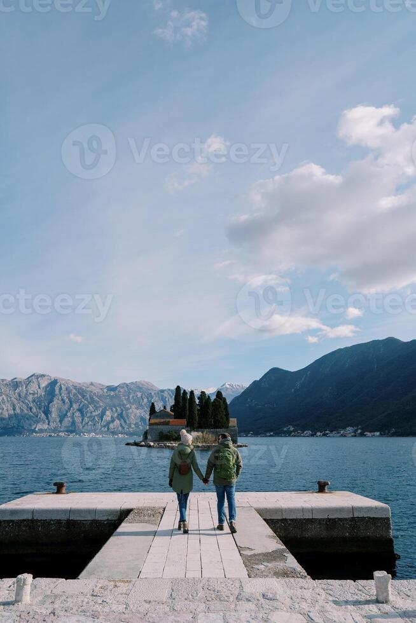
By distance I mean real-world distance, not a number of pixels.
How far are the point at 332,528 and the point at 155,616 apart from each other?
9.42m

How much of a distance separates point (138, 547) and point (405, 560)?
1075 centimetres

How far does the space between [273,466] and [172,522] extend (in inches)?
1948

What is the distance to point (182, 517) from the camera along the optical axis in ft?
37.3

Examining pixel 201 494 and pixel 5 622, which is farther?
pixel 201 494

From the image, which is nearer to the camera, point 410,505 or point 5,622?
point 5,622

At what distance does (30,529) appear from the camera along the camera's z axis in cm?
1387

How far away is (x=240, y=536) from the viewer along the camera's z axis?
10.9 m

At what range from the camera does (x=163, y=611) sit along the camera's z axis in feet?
20.9

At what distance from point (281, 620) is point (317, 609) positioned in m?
0.72

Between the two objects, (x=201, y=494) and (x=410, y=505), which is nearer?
(x=201, y=494)

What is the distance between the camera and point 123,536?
36.3 ft

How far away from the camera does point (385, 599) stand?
6.70 metres

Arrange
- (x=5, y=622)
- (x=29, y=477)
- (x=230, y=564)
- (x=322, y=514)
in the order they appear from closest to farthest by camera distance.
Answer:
(x=5, y=622)
(x=230, y=564)
(x=322, y=514)
(x=29, y=477)

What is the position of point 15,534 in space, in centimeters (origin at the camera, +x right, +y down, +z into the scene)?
(-608, 704, 1386)

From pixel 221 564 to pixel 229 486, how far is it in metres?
2.80

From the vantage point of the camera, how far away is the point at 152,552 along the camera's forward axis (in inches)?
377

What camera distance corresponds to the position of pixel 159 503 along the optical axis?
15180mm

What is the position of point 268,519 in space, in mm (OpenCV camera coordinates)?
(1940, 6632, 14008)

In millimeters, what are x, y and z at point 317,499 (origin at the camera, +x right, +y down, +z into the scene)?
(3831, 6624, 15406)

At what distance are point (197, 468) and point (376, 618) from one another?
6.07 metres

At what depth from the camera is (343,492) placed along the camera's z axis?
17562mm

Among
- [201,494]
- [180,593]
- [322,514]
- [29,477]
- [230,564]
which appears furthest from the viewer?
[29,477]
